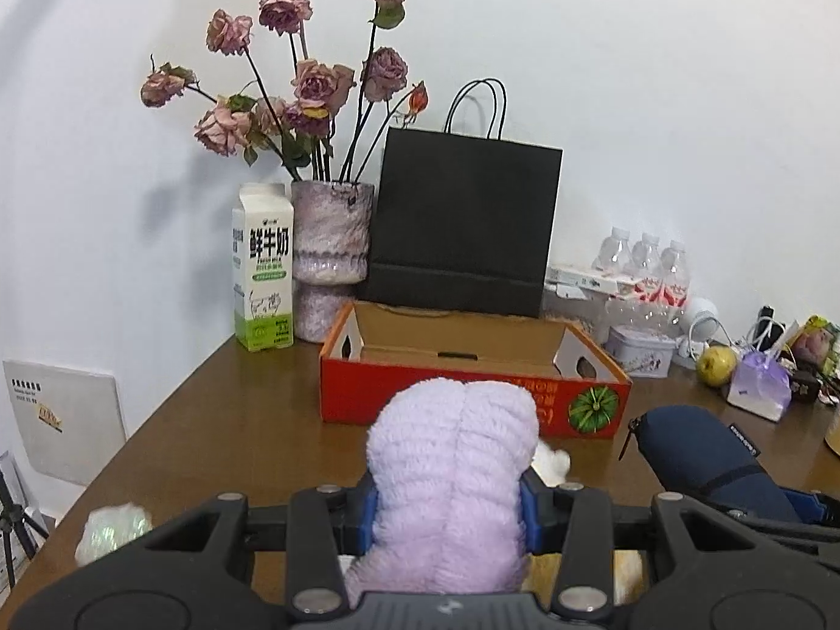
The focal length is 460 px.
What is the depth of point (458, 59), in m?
0.628
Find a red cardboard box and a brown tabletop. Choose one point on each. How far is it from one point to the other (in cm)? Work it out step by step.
Red cardboard box: pixel (374, 389), depth ≈ 43.9 cm
Brown tabletop: pixel (168, 431), depth ≈ 38.6 cm
Offset in the image plane ≈ 21.2 cm
Depth offset = 43.9 - 38.6 = 5.3 cm
Total distance = √(offset in the image plane² + depth offset²) = √(21.2² + 5.3²) = 21.9 cm
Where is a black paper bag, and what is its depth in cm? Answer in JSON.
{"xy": [463, 224], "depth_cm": 62.3}
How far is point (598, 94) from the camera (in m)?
0.658
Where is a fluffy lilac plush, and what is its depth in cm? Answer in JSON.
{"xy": [454, 473], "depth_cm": 11.8}
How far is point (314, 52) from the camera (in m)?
0.603
